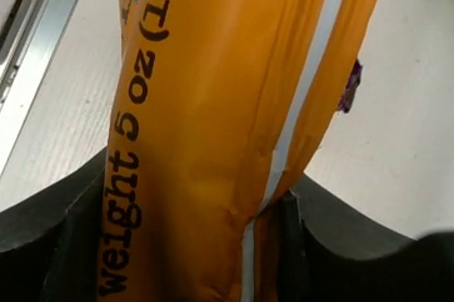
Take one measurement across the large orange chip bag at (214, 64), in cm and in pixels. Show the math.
True size ≈ 4.0 cm
Endpoints: (126, 38), (337, 100)
Size in pixels = √((337 - 126)² + (100 - 38)²) = 220 px
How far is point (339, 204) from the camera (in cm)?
9.3
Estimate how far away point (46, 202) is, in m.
0.091
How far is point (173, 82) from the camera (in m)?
0.082
